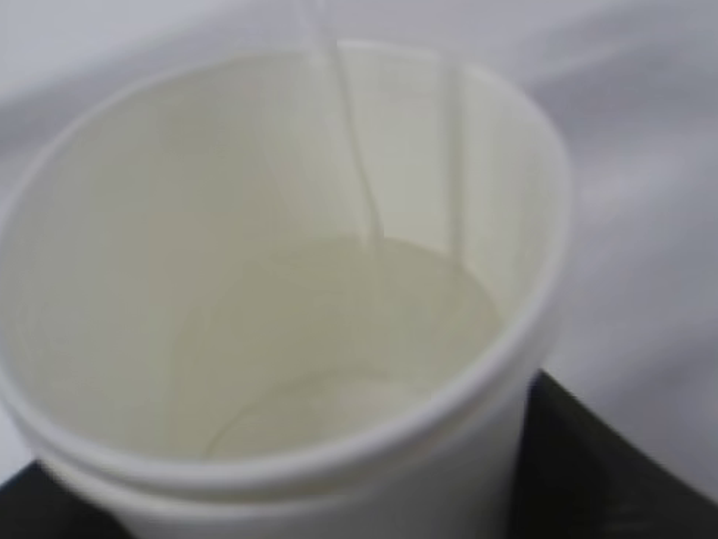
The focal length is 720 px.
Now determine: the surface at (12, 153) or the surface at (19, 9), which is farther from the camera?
The surface at (19, 9).

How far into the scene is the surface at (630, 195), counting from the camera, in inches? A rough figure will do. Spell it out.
Ten inches.

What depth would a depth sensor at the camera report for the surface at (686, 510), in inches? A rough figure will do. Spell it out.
Three inches.

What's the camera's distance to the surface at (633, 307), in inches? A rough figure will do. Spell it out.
Nine inches.

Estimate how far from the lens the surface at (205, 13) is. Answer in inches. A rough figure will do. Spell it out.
Eighteen inches.

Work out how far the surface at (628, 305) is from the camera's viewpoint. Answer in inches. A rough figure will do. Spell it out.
Nine inches.

